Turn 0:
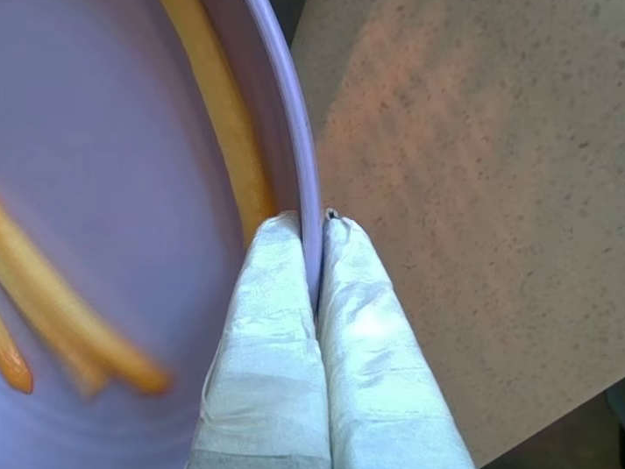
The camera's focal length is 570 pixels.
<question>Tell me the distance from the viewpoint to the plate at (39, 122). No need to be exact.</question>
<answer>Maybe 0.17 meters.</answer>
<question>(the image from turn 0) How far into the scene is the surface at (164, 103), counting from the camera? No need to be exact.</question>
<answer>The depth is 0.16 meters.</answer>
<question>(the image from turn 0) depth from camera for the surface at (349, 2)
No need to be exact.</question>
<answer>Roughly 0.32 meters from the viewpoint.</answer>
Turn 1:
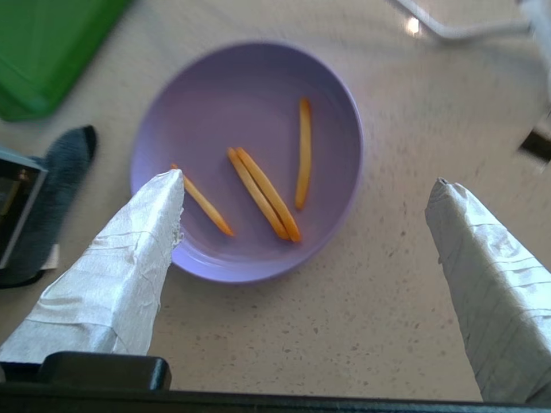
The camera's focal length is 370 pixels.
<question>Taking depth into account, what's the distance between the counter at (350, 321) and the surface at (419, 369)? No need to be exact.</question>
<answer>My estimate is 0.06 meters.</answer>
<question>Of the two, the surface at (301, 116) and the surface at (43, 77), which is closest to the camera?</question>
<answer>The surface at (301, 116) is closer.</answer>
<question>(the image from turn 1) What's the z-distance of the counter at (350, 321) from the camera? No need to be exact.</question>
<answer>Depth: 0.28 meters.</answer>
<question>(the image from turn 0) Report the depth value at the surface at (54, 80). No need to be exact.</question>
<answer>Estimated at 0.17 meters.</answer>
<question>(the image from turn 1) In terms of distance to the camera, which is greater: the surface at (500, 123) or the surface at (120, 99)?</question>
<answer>I think the surface at (120, 99).</answer>
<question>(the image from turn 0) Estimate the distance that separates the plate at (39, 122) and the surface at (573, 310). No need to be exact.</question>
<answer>Around 0.26 meters.</answer>
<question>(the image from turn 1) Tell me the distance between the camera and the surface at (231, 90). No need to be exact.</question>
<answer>Roughly 0.34 meters from the viewpoint.</answer>
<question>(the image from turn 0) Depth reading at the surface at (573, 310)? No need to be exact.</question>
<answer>Looks like 0.29 meters.</answer>
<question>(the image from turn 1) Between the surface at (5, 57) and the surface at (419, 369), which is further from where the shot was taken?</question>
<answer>I think the surface at (5, 57).</answer>
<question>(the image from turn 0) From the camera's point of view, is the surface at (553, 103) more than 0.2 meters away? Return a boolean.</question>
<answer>true</answer>
